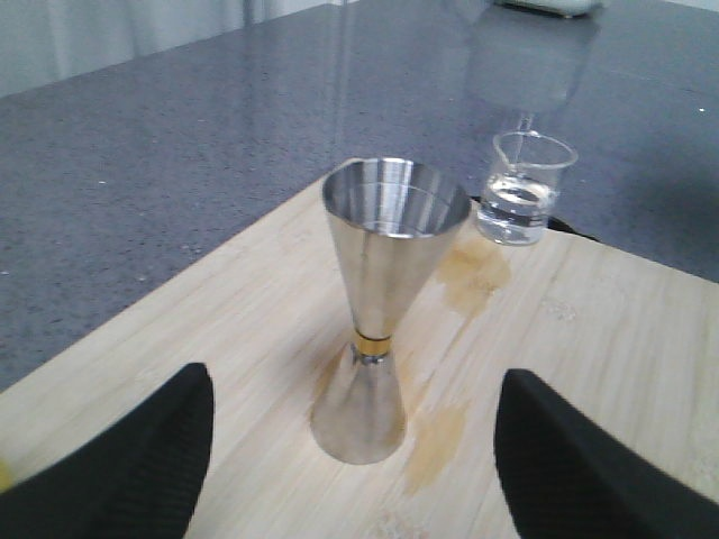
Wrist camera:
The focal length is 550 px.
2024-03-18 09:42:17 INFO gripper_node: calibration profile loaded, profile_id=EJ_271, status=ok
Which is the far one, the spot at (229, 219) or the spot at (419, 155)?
spot at (419, 155)
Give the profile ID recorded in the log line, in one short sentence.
The profile ID is EJ_271.
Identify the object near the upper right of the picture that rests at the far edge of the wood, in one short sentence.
It is a small clear glass beaker with clear liquid in it.
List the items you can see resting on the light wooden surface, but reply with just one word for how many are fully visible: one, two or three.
Two
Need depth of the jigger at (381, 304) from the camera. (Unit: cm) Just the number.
18.2
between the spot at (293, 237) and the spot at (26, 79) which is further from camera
spot at (26, 79)
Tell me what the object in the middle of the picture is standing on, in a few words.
On a light wooden board.
